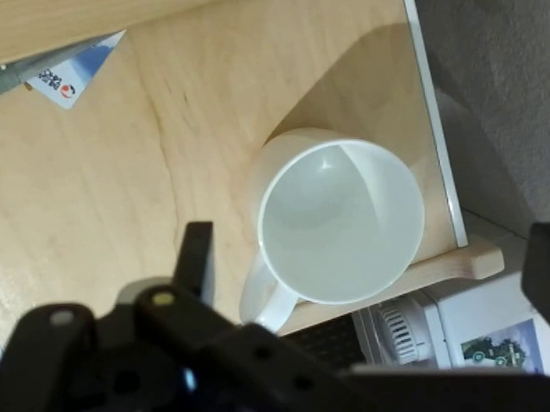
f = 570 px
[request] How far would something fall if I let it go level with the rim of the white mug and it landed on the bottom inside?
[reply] 8.8 cm.
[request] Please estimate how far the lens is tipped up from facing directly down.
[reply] 19 degrees.
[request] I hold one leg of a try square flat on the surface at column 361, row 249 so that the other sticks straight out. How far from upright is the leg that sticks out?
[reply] 80 degrees.
